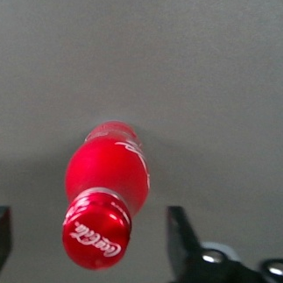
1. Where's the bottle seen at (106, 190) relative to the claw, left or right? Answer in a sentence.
To line up with the bottle seen at (106, 190), the gripper must shift right.
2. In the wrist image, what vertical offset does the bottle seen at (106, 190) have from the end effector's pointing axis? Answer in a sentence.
In the gripper's own frame, the bottle seen at (106, 190)'s up/down displacement from the approach line is 18 millimetres up.
